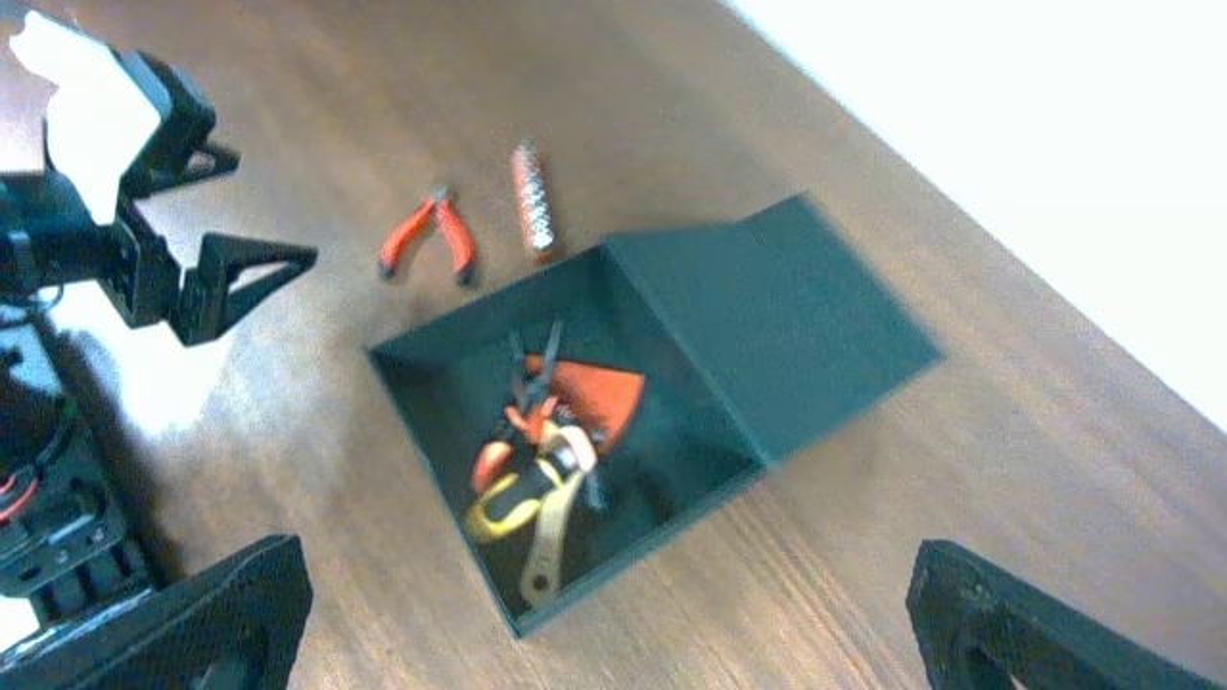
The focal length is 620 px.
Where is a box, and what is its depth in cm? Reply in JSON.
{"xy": [739, 309], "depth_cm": 48.9}
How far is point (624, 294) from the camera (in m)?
0.461
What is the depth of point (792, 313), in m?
0.535
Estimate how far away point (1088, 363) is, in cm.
56.3
